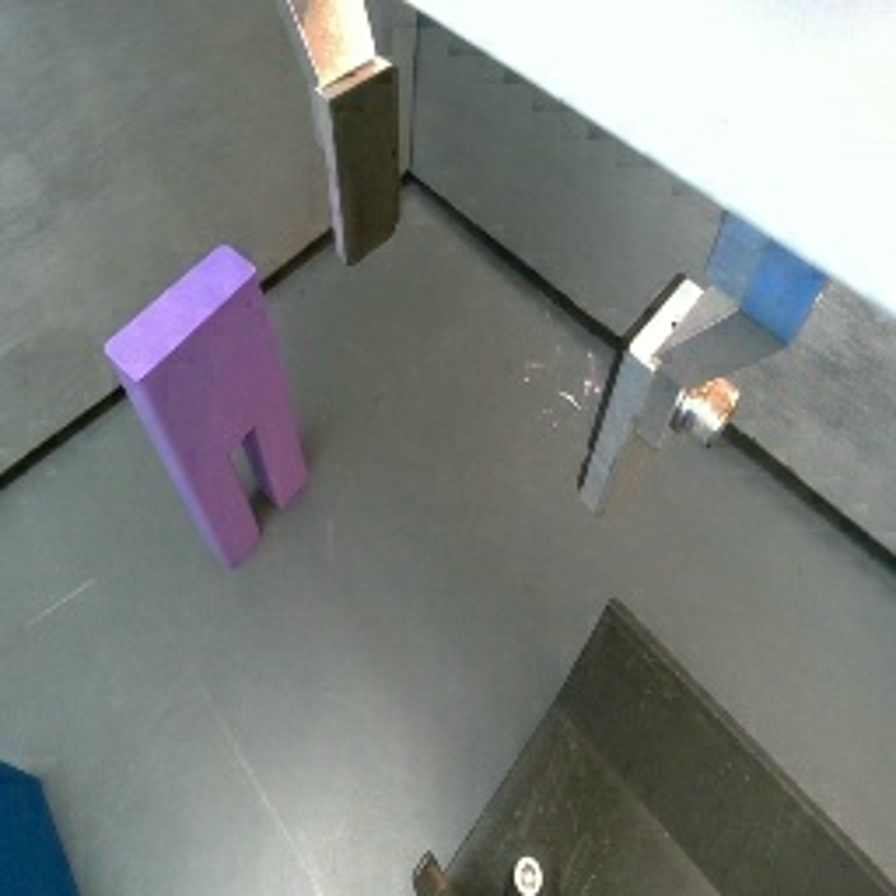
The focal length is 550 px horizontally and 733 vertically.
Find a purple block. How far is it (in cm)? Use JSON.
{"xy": [201, 369], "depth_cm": 19.7}
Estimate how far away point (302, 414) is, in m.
0.299
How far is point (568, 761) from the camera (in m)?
0.211
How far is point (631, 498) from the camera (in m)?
0.273
